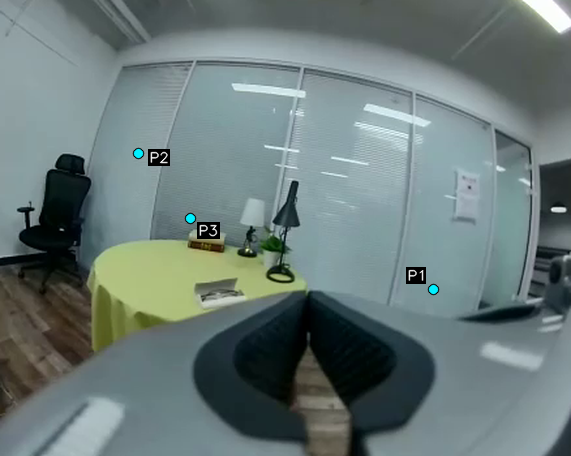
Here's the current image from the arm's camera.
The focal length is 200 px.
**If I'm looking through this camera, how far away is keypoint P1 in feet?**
I'd say 5.1 ft.

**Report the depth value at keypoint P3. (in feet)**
About 5.3 ft from the camera.

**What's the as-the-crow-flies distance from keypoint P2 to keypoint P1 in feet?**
Roughly 10.1 ft in a straight line.

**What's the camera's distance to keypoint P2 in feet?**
Roughly 5.2 ft.

